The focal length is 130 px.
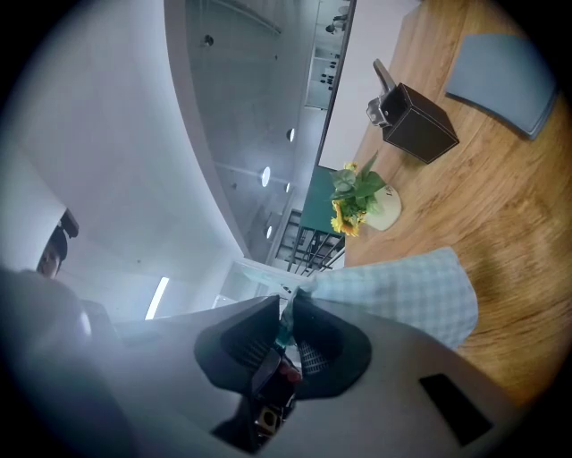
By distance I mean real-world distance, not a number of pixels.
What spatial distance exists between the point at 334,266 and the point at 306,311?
247.6 cm

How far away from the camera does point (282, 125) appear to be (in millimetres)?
4142

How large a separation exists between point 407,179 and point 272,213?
16.453 ft

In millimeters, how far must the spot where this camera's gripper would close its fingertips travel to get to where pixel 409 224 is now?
299

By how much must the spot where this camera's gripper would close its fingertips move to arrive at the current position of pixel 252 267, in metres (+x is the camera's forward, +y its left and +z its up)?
(3.058, 0.840, -0.836)

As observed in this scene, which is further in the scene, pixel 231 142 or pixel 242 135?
pixel 242 135

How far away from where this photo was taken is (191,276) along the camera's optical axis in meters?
2.69

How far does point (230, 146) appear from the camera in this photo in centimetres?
285.6

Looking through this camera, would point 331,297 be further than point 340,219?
No

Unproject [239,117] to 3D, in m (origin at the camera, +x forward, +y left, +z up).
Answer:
(2.732, 1.222, 2.851)

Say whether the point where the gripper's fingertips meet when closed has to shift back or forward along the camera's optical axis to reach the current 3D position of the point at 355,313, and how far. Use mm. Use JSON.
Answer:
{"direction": "back", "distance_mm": 38}

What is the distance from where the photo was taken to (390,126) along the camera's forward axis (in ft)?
0.54

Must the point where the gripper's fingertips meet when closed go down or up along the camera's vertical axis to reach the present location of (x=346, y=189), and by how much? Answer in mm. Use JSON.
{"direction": "up", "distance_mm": 150}

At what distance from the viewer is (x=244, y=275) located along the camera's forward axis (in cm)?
364.6

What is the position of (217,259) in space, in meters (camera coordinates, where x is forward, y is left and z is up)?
(3.121, 1.742, -0.736)

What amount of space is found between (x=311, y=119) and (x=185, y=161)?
4641mm

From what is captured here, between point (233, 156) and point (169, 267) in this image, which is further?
point (233, 156)

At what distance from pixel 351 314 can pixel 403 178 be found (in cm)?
36.9

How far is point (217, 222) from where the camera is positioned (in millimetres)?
2137

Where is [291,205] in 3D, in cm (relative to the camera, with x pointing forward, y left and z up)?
(550.0, -17.9, 103.2)

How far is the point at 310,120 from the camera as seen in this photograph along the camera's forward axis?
397.5cm

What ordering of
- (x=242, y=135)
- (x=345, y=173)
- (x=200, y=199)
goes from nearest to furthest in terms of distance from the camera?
(x=345, y=173)
(x=200, y=199)
(x=242, y=135)

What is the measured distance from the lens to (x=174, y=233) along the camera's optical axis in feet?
6.81

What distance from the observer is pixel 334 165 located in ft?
2.62

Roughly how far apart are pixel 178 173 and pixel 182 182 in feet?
0.48

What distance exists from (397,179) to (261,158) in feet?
15.48

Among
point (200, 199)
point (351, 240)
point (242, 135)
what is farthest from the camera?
point (242, 135)
